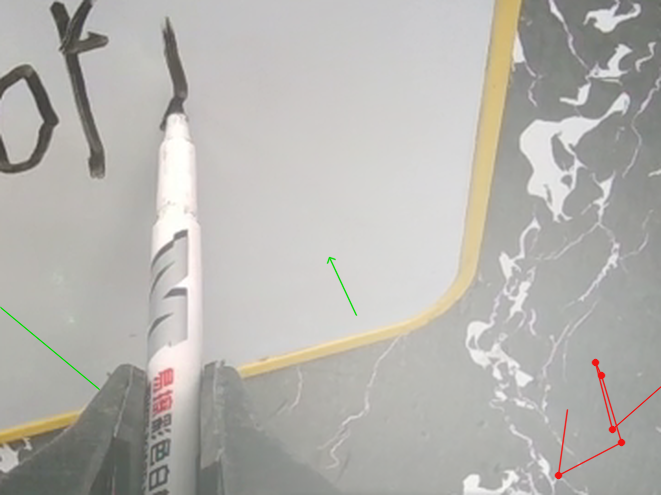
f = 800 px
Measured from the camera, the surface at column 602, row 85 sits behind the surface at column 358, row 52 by 15.1 cm.
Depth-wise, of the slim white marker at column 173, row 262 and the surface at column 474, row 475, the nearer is the slim white marker at column 173, row 262.
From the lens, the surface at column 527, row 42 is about 33.2 cm away.
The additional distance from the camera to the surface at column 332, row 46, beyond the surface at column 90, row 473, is 9.3 cm.
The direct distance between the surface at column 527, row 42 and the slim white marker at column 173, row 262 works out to 22.6 cm.
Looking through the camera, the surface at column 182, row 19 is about 16.4 cm away.
